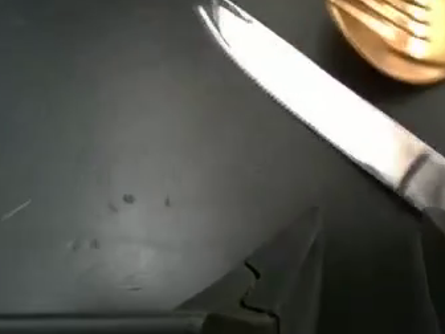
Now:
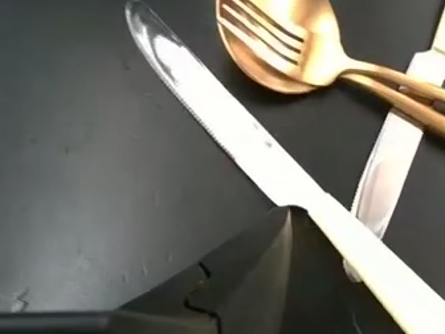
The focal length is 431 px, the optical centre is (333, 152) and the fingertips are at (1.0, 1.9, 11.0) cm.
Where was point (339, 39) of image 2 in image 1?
out of view
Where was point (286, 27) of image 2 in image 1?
out of view
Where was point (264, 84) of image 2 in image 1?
[396, 74]
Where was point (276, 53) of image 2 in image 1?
[403, 32]
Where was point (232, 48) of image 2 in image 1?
[353, 35]
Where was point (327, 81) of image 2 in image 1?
out of view
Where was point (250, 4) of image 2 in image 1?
out of view
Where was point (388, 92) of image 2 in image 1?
out of view
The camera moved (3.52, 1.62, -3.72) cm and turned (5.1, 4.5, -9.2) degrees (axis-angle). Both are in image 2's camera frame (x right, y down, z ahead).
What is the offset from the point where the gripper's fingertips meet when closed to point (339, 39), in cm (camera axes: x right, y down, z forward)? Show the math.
Match in image 1: out of view, so can't triangulate
Depth ≈ 17.0 cm
Right of the camera = (x − centre x) × depth / focal length = (339 − 333) × 17.0 / 431 = 0.2 cm
Down from the camera = (y − centre y) × depth / focal length = (39 − 152) × 17.0 / 431 = -4.5 cm
From the fingertips = (right, down, depth) − fingertips = (0.2, -4.5, 17.0) − (1.0, 1.9, 11.0) = (-0.8, -6.4, 6.0) cm
If I closed now, would that point be between the fingertips? no
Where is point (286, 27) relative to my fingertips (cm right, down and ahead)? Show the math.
Match in image 1: out of view, so can't triangulate
Depth ≈ 16.1 cm
Right of the camera = (x − centre x) × depth / focal length = (286 − 333) × 16.1 / 431 = -1.8 cm
Down from the camera = (y − centre y) × depth / focal length = (27 − 152) × 16.1 / 431 = -4.7 cm
From the fingertips = (right, down, depth) − fingertips = (-1.8, -4.7, 16.1) − (1.0, 1.9, 11.0) = (-2.8, -6.6, 5.1) cm
If I closed now, would that point be between the fingertips? no
